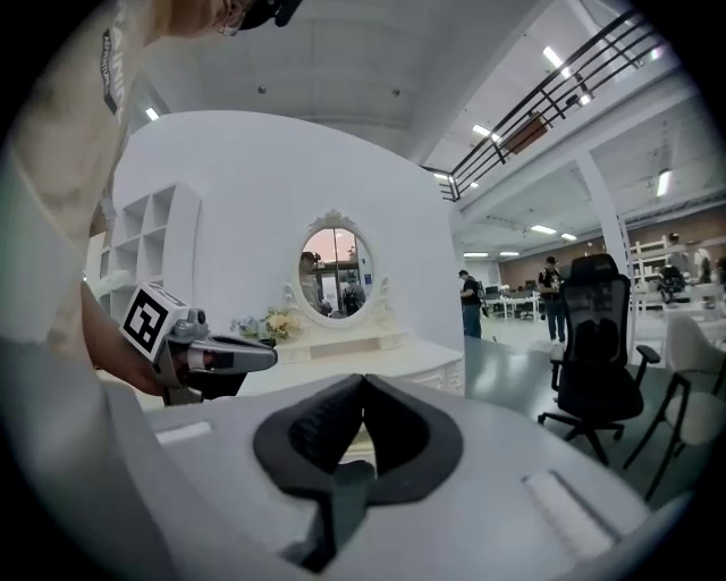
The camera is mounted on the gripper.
The straight-line distance between point <408, 258> and the table at pixel <397, 360> is 0.713 m.
The z-distance from the camera to the table at pixel <397, 360> is 0.774 m.
The distance between the camera and point <256, 330> comes out to 0.854 m.
From the viewpoint of this photo, point <408, 258> is 1.184 m away.
The estimated depth of point <446, 168> from the camera is 4.068 m.
In the depth comparison of point <422, 354> and point <329, 262>, the closer one is point <422, 354>.
The distance from point <492, 283> to point <256, 330> is 6.880 m.
